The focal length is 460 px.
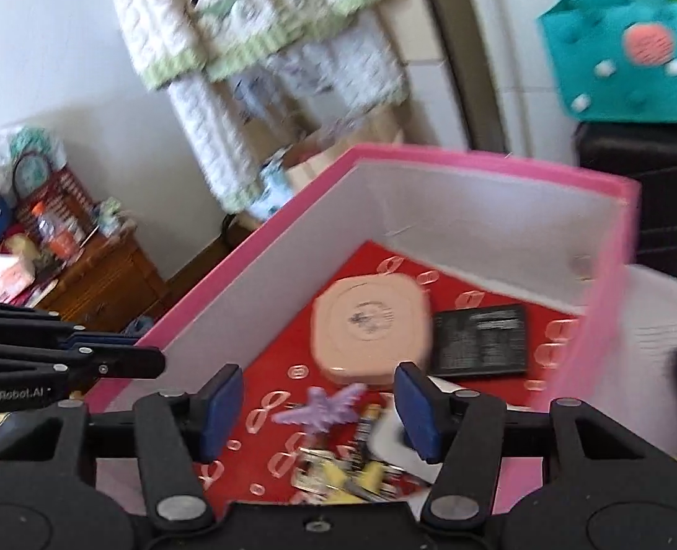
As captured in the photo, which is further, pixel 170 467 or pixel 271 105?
pixel 271 105

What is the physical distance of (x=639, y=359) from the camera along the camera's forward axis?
24.8cm

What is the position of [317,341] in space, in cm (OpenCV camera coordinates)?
(-1.3, 4.2, 29.1)

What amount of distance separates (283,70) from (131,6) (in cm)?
67.4

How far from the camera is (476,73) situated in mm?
1125

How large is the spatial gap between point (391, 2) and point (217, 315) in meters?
1.05

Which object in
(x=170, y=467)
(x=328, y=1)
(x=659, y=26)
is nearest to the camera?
(x=170, y=467)

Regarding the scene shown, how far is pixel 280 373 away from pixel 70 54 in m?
1.34

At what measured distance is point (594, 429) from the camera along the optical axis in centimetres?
7.9

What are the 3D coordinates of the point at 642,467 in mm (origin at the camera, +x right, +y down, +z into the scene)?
(51, 32, 60)

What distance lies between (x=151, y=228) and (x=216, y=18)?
2.897 feet

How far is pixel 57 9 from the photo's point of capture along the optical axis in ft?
3.37

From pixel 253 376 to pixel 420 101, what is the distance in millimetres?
1104

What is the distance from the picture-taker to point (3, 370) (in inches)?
6.65

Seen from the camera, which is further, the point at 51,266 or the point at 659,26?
the point at 51,266

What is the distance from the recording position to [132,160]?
1.38 meters

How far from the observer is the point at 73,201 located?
112.6 centimetres

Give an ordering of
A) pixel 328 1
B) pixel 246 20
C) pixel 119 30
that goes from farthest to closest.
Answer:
1. pixel 119 30
2. pixel 328 1
3. pixel 246 20

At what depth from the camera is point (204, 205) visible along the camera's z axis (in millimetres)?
1624

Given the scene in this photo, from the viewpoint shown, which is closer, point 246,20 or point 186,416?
point 186,416

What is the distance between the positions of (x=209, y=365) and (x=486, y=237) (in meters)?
0.21

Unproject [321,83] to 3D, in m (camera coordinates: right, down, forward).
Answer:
(-0.049, -0.598, 1.359)

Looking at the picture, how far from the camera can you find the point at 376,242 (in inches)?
14.50
